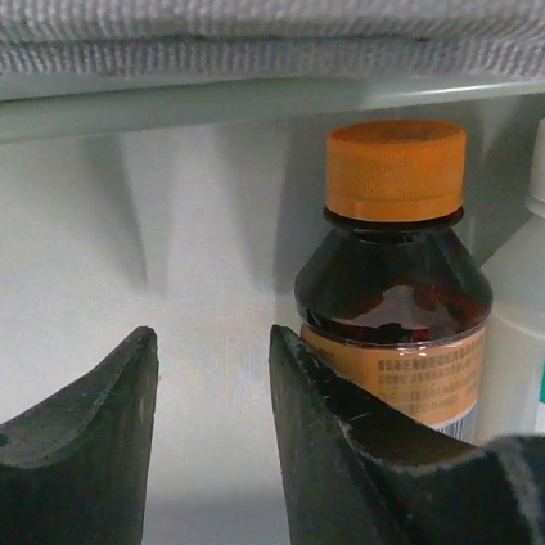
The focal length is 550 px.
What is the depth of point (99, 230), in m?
0.16
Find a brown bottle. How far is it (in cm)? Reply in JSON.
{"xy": [390, 285], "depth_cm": 11.7}
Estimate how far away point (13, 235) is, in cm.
15.9
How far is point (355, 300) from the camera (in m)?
0.12
